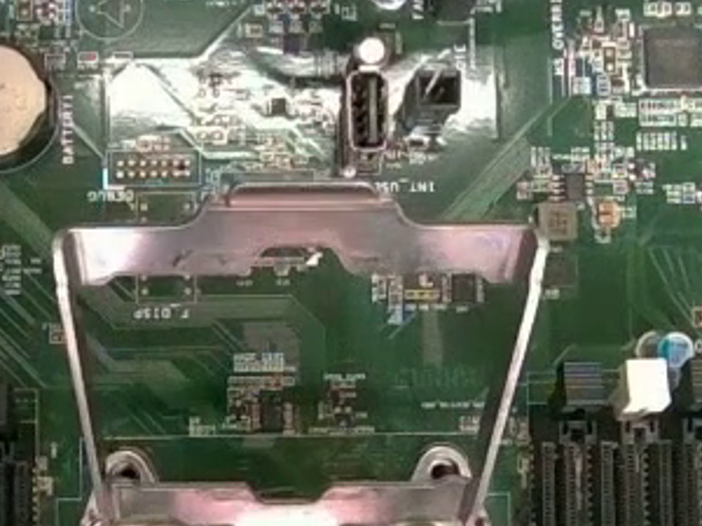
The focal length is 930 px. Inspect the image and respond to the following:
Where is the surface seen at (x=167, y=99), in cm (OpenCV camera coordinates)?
(-3.3, -2.9, 16.8)

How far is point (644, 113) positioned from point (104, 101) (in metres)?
0.097

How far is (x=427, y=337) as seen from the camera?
16.7 centimetres

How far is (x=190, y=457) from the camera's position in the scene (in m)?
0.159

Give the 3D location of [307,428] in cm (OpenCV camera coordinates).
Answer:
(-0.8, 2.9, 16.2)

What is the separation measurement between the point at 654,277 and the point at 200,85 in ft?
0.289

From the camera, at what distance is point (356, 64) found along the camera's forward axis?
164 millimetres

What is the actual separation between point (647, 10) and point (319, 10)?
0.059 metres

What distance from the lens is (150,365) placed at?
160mm

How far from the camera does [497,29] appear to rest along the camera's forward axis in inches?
6.99

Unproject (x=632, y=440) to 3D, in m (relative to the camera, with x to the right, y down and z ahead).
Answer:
(0.048, 0.030, 0.162)

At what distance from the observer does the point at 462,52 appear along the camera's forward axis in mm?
176

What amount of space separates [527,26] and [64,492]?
118mm

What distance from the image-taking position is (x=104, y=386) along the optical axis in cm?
15.9

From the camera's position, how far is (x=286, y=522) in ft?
0.499

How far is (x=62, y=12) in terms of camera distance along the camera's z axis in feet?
0.554

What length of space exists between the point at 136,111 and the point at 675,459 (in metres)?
0.112

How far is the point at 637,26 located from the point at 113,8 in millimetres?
95
